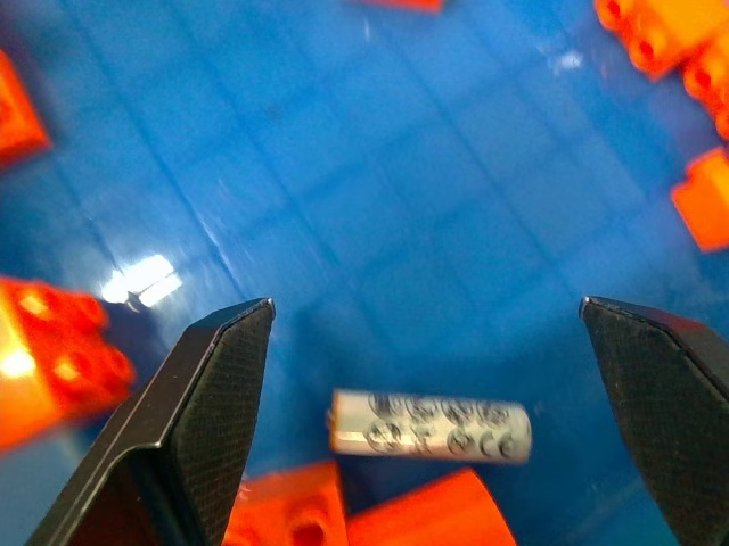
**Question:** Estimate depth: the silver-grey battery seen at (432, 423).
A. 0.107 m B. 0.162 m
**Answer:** A

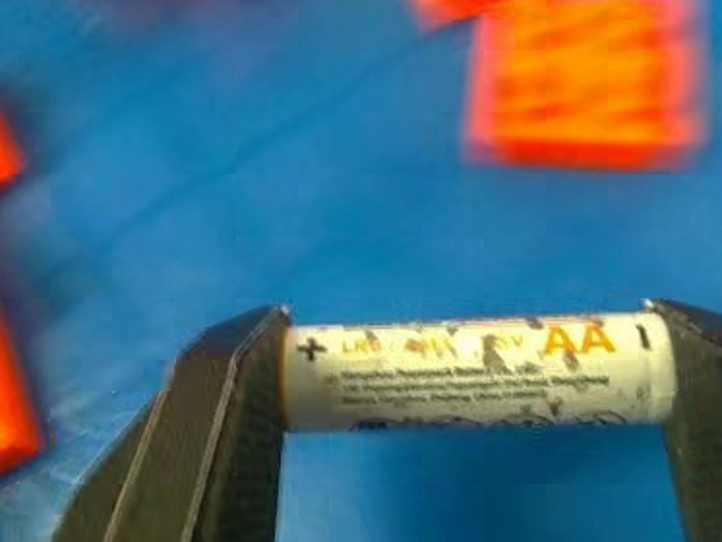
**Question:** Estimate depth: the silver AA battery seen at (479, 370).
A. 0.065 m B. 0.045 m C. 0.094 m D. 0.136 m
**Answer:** C

